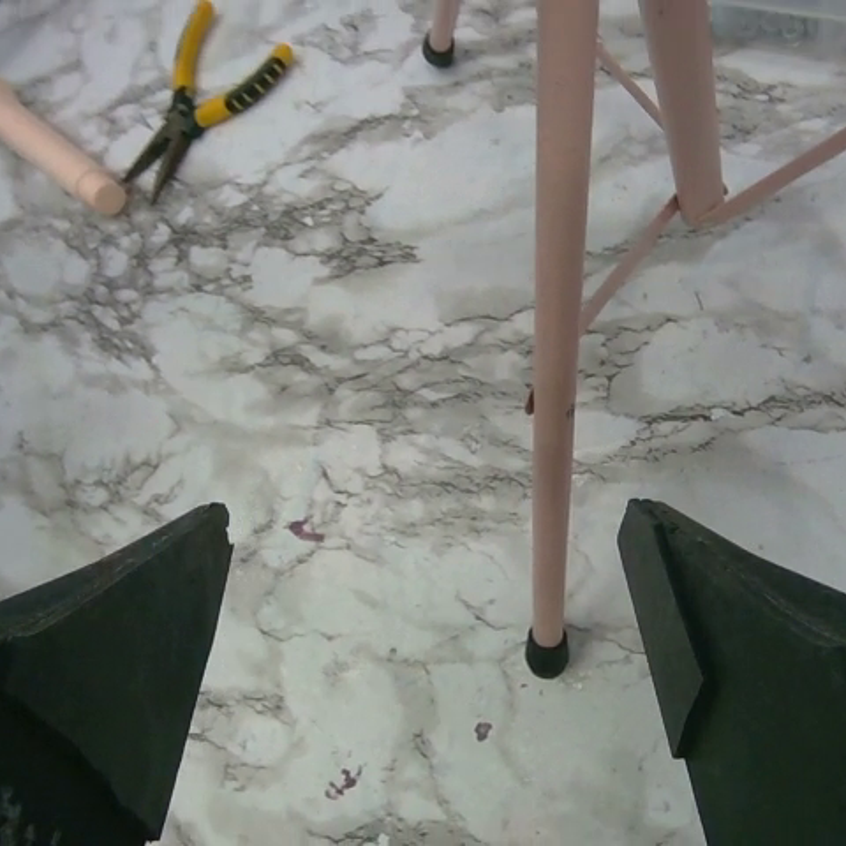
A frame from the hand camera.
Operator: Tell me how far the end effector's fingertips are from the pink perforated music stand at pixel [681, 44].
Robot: 15 cm
